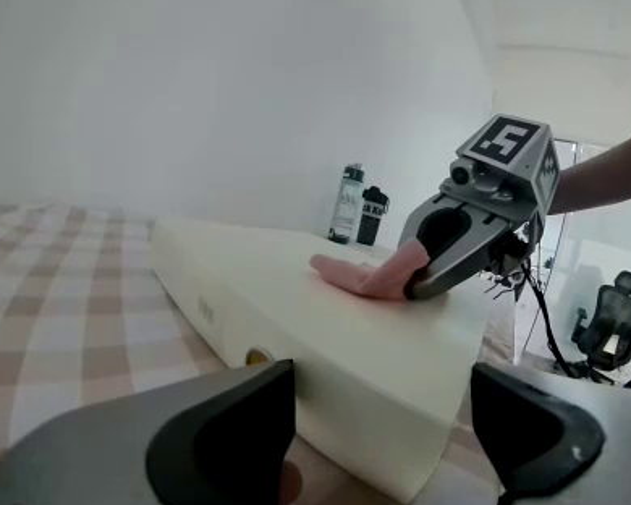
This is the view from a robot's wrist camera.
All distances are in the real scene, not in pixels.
The segment joining point <395, 266> and point <170, 230> has a length of 173 mm.
Point <578, 313> is at a depth of 1996 mm.
The camera sees point <170, 230> at a depth of 191 mm.
The vector from point <479, 42> to point <578, 313> has a length of 3507 mm.
Measured from the camera, the closer of point <479, 42> and point <364, 439> is point <364, 439>.
Point <332, 324> has a depth from the camera of 114 mm.
